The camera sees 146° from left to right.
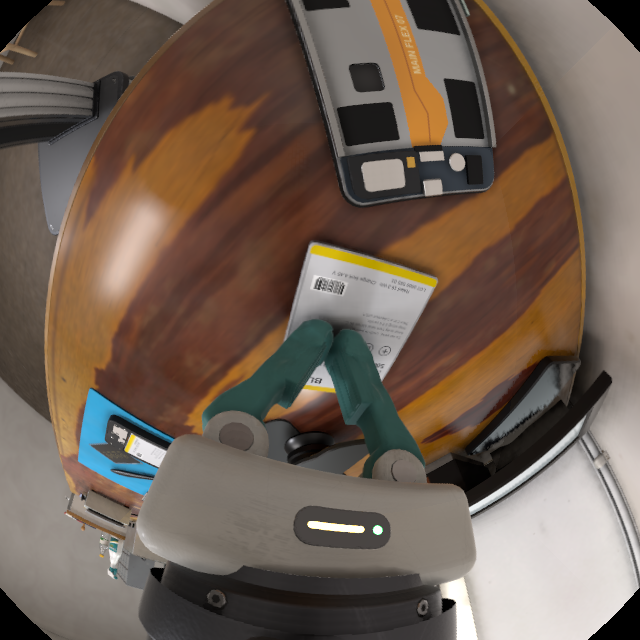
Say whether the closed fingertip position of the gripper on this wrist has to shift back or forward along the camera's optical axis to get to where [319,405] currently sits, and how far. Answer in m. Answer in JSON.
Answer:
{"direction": "forward", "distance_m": 0.039}

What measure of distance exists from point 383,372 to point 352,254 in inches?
2.94

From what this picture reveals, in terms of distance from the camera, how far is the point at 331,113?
6.6cm

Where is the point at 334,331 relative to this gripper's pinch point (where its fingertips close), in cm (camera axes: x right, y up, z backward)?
(0.2, 0.5, 0.2)

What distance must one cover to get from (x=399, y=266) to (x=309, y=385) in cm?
8.3

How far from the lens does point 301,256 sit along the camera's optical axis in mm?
103

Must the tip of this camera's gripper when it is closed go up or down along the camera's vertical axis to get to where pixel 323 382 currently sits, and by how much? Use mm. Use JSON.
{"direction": "down", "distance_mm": 25}

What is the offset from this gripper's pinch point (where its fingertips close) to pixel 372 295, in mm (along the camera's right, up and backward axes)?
(19, 22, 11)

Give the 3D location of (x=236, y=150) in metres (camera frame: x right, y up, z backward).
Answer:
(-0.031, 0.063, -0.075)

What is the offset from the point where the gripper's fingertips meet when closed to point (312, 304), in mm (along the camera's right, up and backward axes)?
(-8, 17, 11)

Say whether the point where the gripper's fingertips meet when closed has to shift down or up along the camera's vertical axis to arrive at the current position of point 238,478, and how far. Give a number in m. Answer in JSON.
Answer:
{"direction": "down", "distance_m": 0.018}

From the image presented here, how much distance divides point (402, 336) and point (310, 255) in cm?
6.5

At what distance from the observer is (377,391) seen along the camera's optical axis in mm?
92

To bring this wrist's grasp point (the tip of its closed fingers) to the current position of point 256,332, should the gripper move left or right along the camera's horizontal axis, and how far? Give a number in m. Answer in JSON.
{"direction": "left", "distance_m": 0.036}

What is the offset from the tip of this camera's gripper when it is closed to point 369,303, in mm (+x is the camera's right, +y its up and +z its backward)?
(18, 18, 9)

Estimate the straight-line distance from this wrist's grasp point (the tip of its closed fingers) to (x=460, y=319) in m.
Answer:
0.08

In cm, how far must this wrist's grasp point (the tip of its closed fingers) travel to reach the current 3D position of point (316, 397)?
5.2

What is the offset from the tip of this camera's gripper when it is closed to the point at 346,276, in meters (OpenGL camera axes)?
(0.007, 0.029, 0.018)

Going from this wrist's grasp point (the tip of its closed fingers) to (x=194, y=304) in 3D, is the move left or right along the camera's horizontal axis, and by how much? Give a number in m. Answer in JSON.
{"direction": "left", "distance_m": 0.065}

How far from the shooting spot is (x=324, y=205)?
0.09 metres
